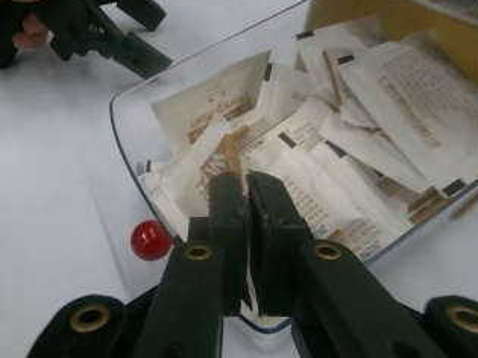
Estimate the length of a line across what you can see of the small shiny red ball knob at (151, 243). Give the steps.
Real size ≈ 1.7 cm
Edge pixels: (138, 224), (161, 258)
Size in pixels = √((161 − 138)² + (258 − 224)²) = 41 px
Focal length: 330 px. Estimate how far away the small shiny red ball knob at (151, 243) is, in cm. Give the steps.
Distance from the camera = focal length × real size / size in pixels = 330 × 1.7 / 41 = 13.7 cm
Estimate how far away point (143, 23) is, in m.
0.304
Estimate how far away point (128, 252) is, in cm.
17.0
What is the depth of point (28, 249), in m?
0.170
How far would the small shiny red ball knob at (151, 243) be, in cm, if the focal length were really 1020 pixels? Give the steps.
Distance from the camera = focal length × real size / size in pixels = 1020 × 1.7 / 41 = 42.3 cm
